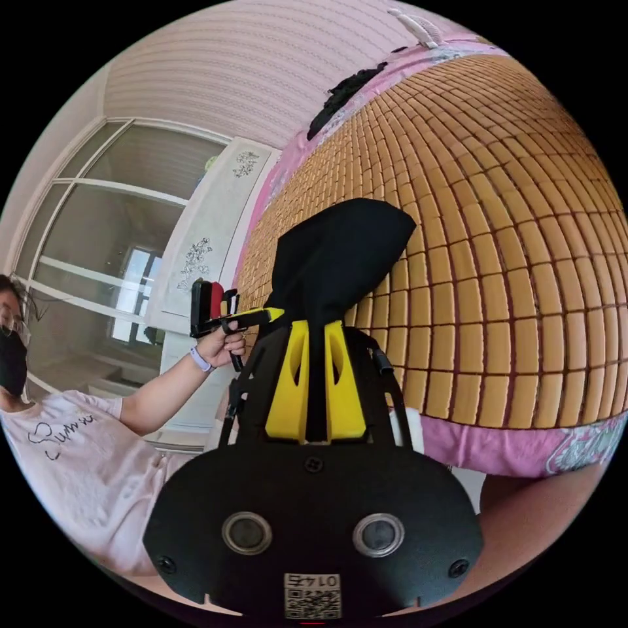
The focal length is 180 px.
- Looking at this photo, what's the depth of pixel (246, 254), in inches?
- 45.5 inches, roughly.
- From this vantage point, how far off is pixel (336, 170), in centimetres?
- Around 41.9 centimetres.
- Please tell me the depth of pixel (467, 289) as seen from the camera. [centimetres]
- I'd say 14.1 centimetres.
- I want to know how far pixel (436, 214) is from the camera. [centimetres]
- The camera is 17.7 centimetres from pixel (436, 214).
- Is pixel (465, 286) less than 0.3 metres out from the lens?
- Yes
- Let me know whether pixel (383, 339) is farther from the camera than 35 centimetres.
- No
